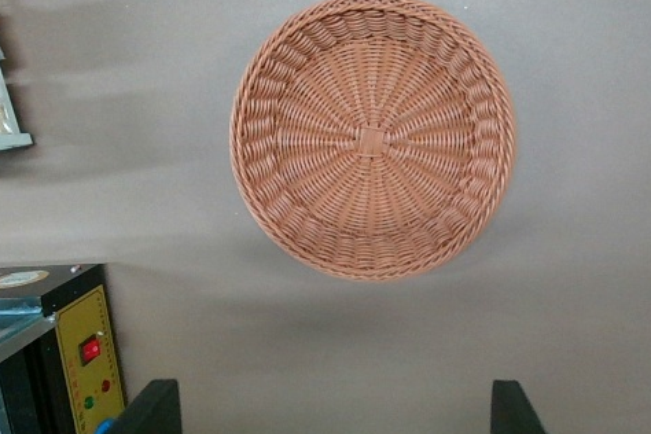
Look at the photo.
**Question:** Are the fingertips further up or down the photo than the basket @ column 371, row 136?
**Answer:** In the photo, the fingertips appear further down.

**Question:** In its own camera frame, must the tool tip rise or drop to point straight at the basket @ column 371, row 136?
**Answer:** Shift up, then it points at the basket @ column 371, row 136.

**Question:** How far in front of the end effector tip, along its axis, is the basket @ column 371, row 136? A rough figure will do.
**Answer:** Approx. 0.44 m.

